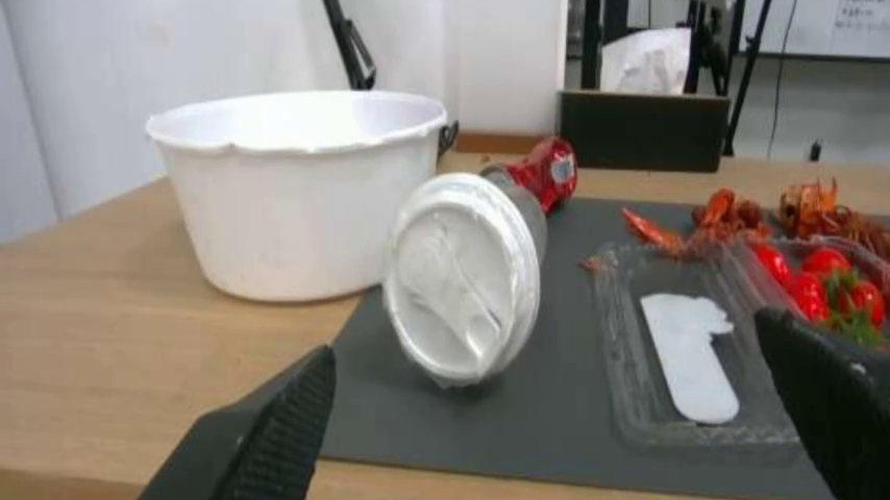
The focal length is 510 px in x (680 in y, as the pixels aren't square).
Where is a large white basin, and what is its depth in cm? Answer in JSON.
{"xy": [296, 186], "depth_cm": 33.2}
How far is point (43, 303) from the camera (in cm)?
38.2
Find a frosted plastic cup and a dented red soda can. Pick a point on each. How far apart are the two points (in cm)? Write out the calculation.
Frosted plastic cup: pixel (465, 274), depth ≈ 26.3 cm
Dented red soda can: pixel (542, 171), depth ≈ 50.3 cm
Difference across the image ≈ 10.5 cm
Depth difference = 50.3 - 26.3 = 24.0 cm
Total distance = √(difference across the image² + depth difference²) = √(10.5² + 24.0²) = 26.2 cm
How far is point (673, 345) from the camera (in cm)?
31.8
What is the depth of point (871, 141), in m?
2.550
